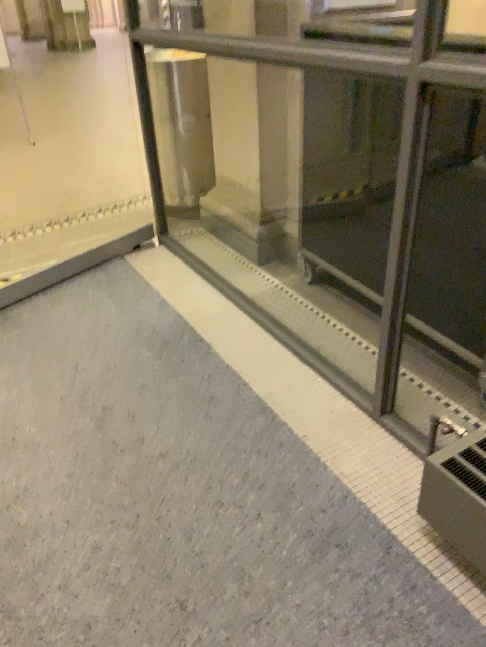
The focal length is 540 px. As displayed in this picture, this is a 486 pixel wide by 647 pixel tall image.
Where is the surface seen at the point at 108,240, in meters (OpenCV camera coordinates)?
(-0.78, -0.45, 3.16)

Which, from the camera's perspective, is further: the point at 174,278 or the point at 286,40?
the point at 174,278

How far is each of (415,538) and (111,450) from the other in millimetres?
981

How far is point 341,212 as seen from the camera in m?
2.26

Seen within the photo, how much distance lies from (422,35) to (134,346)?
158cm

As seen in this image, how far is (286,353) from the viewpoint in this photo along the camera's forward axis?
86.5 inches

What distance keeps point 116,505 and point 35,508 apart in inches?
9.7

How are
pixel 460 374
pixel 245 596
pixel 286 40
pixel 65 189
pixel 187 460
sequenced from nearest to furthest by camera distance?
1. pixel 245 596
2. pixel 187 460
3. pixel 460 374
4. pixel 286 40
5. pixel 65 189

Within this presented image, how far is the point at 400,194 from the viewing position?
1.45 m

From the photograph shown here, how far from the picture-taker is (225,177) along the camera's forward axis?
3.26 metres

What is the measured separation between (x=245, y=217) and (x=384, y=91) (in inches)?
50.1

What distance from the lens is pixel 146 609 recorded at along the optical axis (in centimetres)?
133

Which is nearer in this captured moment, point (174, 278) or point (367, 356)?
point (367, 356)

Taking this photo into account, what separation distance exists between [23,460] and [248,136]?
6.46 feet

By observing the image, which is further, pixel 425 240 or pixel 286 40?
pixel 286 40

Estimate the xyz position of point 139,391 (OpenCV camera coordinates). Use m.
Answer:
(-0.39, 0.29, 2.04)

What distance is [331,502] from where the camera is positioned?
5.15 feet

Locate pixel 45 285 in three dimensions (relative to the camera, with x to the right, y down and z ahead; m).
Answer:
(-1.03, -0.16, 2.81)

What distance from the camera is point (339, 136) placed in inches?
89.3

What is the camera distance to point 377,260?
1836 mm

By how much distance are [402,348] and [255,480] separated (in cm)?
94

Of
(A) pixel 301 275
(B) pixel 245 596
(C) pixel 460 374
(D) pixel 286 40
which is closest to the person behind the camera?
(B) pixel 245 596

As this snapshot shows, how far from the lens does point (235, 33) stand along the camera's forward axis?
273cm
